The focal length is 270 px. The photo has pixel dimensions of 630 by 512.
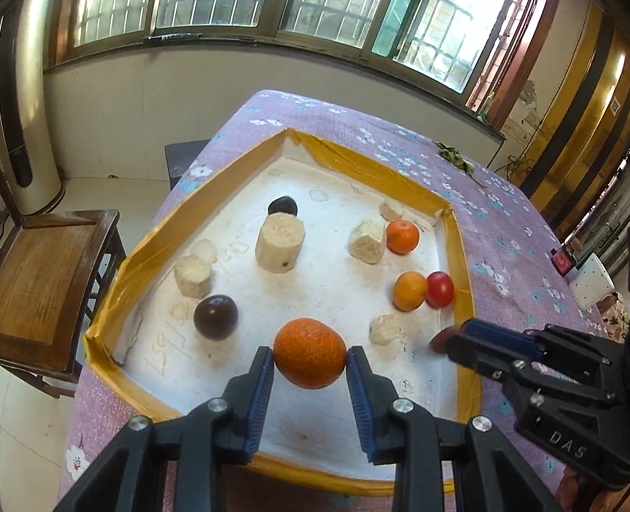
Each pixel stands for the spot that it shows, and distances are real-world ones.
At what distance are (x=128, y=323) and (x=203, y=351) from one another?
4.8cm

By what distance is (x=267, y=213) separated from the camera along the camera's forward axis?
245 mm

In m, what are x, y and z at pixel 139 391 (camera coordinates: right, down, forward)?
(-0.086, 0.064, 0.099)

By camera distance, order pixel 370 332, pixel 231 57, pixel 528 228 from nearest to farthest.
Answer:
pixel 370 332 → pixel 528 228 → pixel 231 57

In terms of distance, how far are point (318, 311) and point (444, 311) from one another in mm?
124

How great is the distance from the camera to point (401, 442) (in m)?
0.061

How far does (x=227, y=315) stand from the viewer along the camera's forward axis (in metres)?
0.146

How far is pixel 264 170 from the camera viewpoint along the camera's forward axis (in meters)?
0.296

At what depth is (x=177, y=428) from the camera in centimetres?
6.3

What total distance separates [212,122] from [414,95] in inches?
39.78

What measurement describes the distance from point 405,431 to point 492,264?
340 millimetres

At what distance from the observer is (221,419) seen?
0.067 m

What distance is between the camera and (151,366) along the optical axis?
0.125m

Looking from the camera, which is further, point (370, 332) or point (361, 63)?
point (361, 63)

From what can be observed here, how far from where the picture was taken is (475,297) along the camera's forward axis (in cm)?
26.6

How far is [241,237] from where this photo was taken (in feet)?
0.703

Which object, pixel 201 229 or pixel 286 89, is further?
pixel 286 89

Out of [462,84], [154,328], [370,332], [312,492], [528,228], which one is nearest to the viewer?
[312,492]

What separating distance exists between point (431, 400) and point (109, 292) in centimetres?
21.8

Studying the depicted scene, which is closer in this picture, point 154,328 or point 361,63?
point 154,328

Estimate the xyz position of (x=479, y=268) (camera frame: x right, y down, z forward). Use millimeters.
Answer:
(207, 11, 295)

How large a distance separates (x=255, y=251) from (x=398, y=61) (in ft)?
4.671

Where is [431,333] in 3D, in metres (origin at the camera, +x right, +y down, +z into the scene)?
(0.101, 0.064, 0.210)
